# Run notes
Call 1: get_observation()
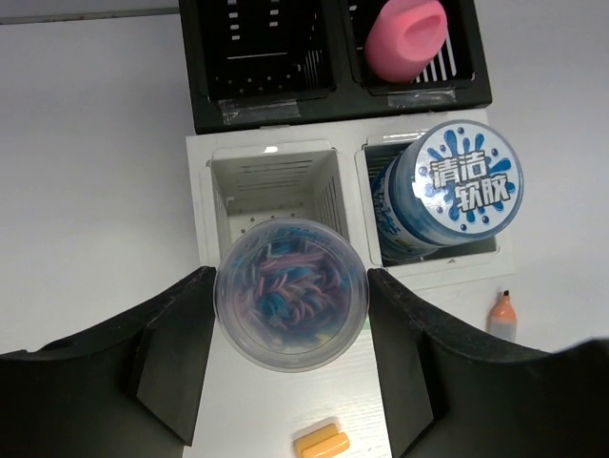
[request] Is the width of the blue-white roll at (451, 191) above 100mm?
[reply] no
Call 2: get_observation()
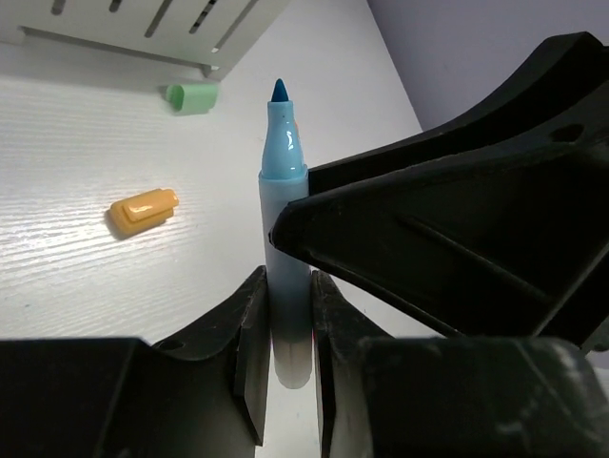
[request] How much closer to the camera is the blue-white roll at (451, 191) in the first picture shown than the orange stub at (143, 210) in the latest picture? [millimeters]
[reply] 70mm
